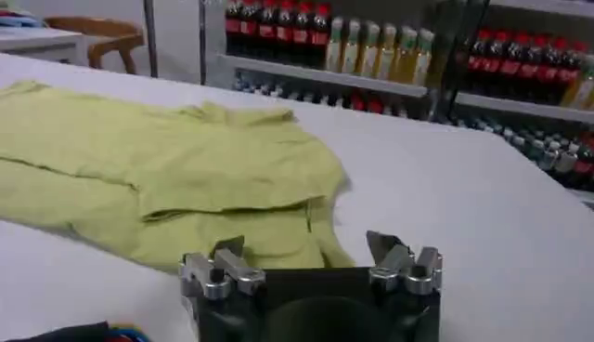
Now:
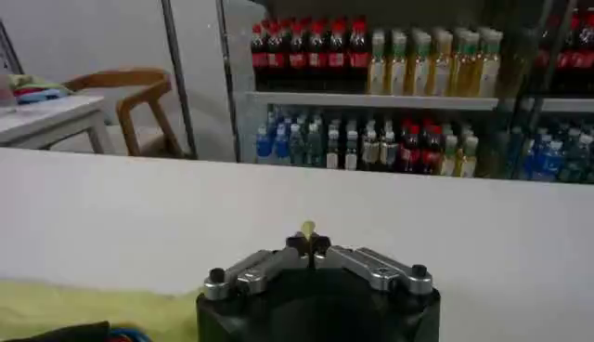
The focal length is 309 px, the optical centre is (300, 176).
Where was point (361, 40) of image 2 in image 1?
[322, 22]
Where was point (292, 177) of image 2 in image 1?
[248, 98]
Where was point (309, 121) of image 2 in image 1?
[271, 90]
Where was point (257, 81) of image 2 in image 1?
[228, 46]
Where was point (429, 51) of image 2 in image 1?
[377, 40]
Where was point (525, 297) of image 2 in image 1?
[375, 156]
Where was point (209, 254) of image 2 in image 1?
[185, 122]
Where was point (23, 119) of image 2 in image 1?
[5, 35]
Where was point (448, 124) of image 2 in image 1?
[389, 107]
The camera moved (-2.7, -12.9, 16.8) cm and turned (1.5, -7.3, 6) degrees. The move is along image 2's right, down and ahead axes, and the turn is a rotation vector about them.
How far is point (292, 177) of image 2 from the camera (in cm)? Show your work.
In image 1: (248, 98)
Lens distortion: small
Corrected for the turn = (248, 98) rotated by (-1.5, 7.3, -6) degrees = (281, 111)
Shift in y = 111 - 177 = -66 px
Pixels from centre = 111 - 176 = -65 px
Depth = (focal length * move down - pixels from centre * move ahead) / shift = (309 * (-12.9) - (-65) * 16.8) / (-66) = (-3986.1 - (-1092)) / (-66) = -2894.1 / (-66) = 43.9 cm
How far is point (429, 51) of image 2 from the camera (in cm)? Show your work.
In image 1: (377, 40)
Lens distortion: small
Corrected for the turn = (377, 40) rotated by (-1.5, 7.3, -6) degrees = (404, 35)
Shift in x = 404 - 429 = -25 px
Pixels from centre = 404 - 300 = 104 px
Depth = (focal length * move right - pixels from centre * move ahead) / shift = (309 * (-2.7) - 104 * 16.8) / (-25) = (-834.3 - 1747.2) / (-25) = -2581.5 / (-25) = 103.3 cm
